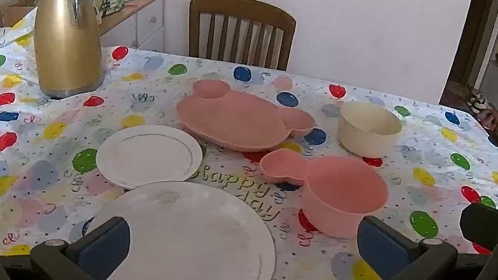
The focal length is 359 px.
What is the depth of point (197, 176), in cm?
50.2
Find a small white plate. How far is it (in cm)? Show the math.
Location: (149, 156)
Endpoints: (96, 163), (201, 146)
Span in the image = sqrt((201 - 96)^2 + (163 - 146)^2) = 106 px
True span: about 16.0 cm
Distance from the camera = focal length * true span / span in the image = 359 * 16.0 / 106 = 54.2 cm
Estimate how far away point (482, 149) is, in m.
0.657
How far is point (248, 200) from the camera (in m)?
0.473
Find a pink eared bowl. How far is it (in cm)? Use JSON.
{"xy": [339, 194], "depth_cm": 45.3}
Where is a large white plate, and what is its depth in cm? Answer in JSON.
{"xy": [191, 242], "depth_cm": 39.2}
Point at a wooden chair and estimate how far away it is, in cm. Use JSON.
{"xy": [241, 31], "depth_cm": 144.0}
